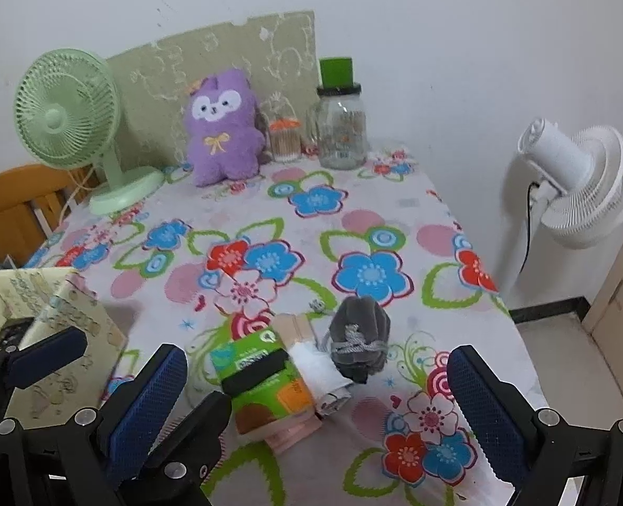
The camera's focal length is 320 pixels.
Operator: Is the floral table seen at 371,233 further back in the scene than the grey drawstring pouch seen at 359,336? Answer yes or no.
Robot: yes
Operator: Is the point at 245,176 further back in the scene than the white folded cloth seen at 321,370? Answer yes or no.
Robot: yes
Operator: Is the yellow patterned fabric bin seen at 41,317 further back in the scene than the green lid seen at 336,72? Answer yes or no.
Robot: no
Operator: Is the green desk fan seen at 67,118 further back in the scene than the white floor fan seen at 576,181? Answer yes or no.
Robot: no
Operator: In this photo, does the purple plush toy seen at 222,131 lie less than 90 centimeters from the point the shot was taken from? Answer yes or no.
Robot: yes
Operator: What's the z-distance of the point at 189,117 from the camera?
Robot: Somewhere near 0.526 meters.
